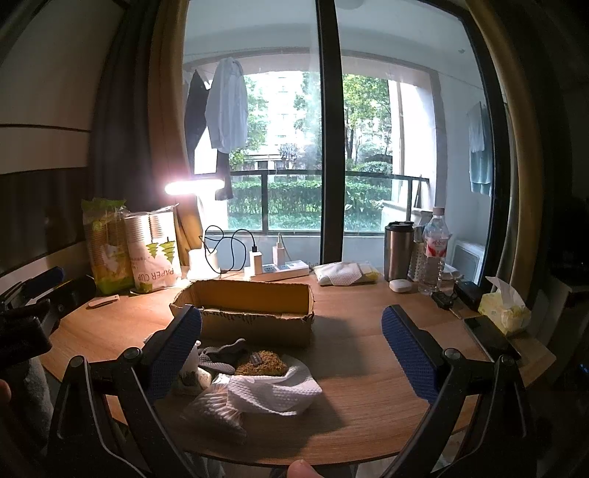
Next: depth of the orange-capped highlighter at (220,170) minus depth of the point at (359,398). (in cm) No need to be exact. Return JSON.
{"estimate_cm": null}
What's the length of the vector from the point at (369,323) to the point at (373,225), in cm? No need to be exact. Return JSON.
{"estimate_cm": 192}
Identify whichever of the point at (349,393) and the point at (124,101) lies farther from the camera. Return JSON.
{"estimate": "point at (124,101)"}
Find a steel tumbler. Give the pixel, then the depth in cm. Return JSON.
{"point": [397, 249], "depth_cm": 58}
